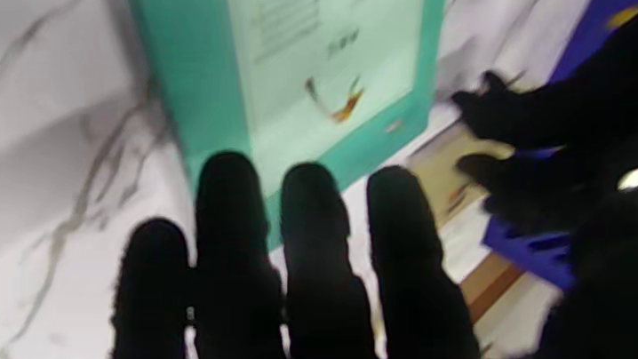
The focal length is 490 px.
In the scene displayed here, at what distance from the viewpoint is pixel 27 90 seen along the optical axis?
0.120m

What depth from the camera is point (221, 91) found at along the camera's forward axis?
17.3 cm

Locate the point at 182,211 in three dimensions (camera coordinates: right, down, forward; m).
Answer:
(-0.052, 0.012, 0.182)

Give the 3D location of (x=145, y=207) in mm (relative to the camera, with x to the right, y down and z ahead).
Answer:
(-61, 10, 167)

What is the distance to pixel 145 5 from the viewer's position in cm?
13.8

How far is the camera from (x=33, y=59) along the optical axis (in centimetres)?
11.9

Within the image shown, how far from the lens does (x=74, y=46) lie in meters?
0.126

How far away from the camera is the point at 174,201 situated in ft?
0.580

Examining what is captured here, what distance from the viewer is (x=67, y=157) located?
13.6 centimetres

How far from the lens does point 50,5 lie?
0.117 meters

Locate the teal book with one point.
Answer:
[289,22]
